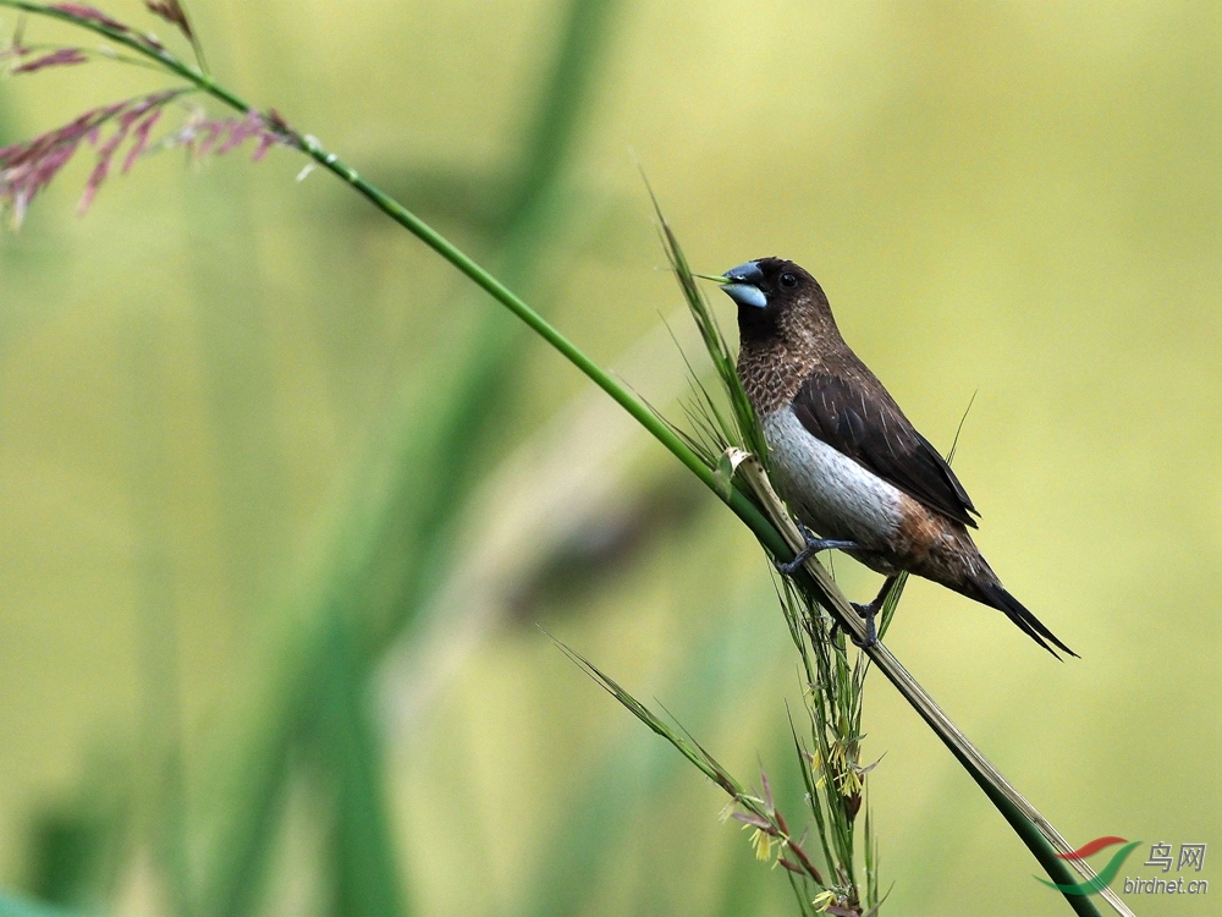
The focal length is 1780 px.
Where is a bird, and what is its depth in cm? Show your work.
Position in the image: (853, 449)
Edge pixels: (728, 273), (1058, 658)
Size in pixels = sqrt((1058 - 728)^2 + (658 - 273)^2) = 507 px
Actual size: about 11.0 cm
Distance = focal length * actual size / size in pixels = 1780 * 11.0 / 507 = 38.6 cm
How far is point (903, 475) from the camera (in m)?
0.380
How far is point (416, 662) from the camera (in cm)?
50.1
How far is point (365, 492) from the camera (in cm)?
46.4
